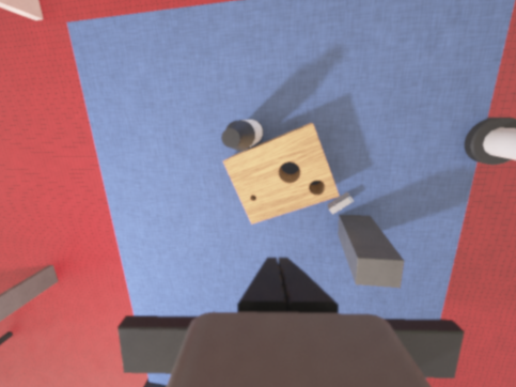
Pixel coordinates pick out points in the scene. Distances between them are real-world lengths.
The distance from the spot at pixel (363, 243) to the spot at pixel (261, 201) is 209 mm.
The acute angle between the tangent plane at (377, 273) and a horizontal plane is 0°.
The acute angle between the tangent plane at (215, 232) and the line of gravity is 90°.
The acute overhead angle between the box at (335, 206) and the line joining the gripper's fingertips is 40°.
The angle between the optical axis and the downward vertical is 22°.
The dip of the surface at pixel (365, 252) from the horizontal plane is 89°.
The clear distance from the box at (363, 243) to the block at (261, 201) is 72 mm.
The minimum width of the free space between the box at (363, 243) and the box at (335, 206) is 21 mm.
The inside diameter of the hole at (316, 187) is 32 mm.
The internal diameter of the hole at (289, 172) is 45 mm.
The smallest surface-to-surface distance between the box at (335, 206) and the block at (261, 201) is 29 mm.
